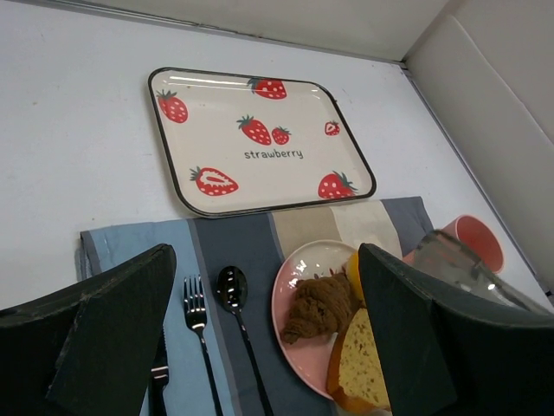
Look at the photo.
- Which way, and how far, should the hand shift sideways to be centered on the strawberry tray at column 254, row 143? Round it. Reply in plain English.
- About 3 cm to the left, I think.
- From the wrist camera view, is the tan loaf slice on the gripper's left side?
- No.
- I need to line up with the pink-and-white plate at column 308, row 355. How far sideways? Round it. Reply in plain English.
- Roughly 4 cm to the right for the pink-and-white plate at column 308, row 355.
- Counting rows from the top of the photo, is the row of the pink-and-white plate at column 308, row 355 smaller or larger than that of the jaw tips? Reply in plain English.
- The row number is larger for the pink-and-white plate at column 308, row 355.
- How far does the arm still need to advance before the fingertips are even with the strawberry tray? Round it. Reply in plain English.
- Roughly 34 cm ahead of the tips.
